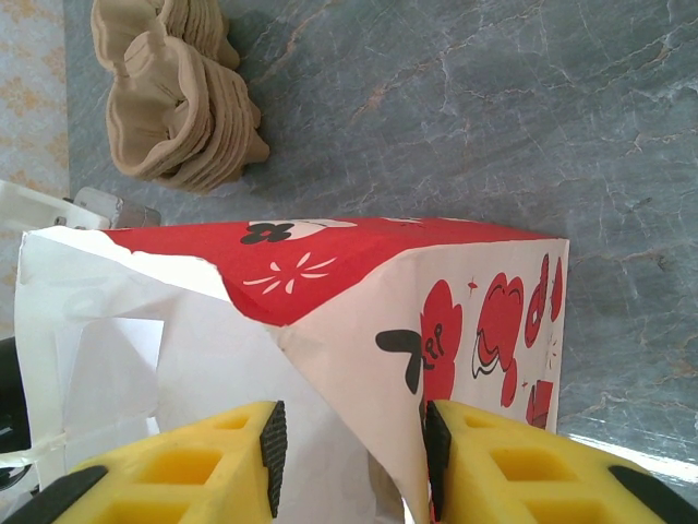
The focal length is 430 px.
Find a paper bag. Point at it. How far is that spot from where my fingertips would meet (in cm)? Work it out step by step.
Where the fingertips would meet: pixel (355, 418), depth ≈ 9.3 cm
Paper bag: pixel (394, 313), depth ≈ 9.1 cm
Ahead = object depth - fingertip depth = 9.1 - 9.3 = -0.2 cm
Right of the fingertips ≈ 0.8 cm
Down from the fingertips ≈ -2.3 cm
Distance = sqrt(ahead^2 + right^2 + down^2) = sqrt((-0.2)^2 + 0.8^2 + (-2.3)^2) = 2.4 cm
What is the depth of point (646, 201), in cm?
25.6
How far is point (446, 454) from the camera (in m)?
0.075
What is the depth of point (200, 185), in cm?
37.9
